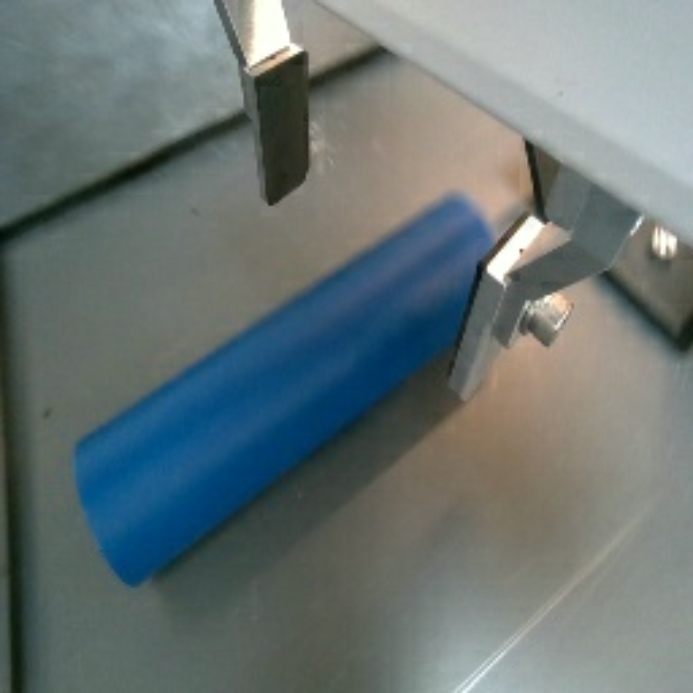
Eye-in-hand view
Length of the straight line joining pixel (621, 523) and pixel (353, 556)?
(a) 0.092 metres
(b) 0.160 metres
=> (a)
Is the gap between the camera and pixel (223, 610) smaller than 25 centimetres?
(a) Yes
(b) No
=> (a)
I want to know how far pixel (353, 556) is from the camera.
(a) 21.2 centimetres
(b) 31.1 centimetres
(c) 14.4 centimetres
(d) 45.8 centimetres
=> (c)
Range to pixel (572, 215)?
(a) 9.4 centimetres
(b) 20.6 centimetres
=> (a)
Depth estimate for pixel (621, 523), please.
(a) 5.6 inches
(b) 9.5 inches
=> (a)
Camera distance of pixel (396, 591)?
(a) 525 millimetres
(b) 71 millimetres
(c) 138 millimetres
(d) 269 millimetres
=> (c)
